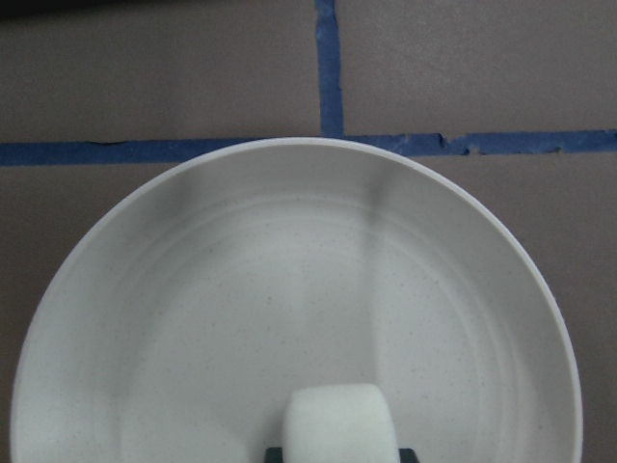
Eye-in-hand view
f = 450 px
What's the as-the-crow-flies distance from point [222, 395] to point [534, 424]? Measure in m. No need to be exact.
0.12 m
When you look at this photo, can you tell me which of the two, point [493, 31] or point [534, 424], is positioned farther away from the camera that took it?
point [493, 31]
How far does the camera sit from point [389, 370]? Measure in m. No need to be exact.
0.18 m
In this picture, how far from the camera is point [222, 395]? Measure in m. No need to be exact.
0.18 m
Estimate how far from the lens point [586, 221] is. Measure in m. No need to be exact.
0.20 m
distance point [493, 31] and point [389, 370]
Measure in m. No need to be exact.
0.16 m
Using depth, how far is point [78, 31] from point [586, 221]? Measure in m. No need to be exact.
0.24 m
How far back from the lens is point [513, 191]? Measure in m. No need to be exact.
0.20 m
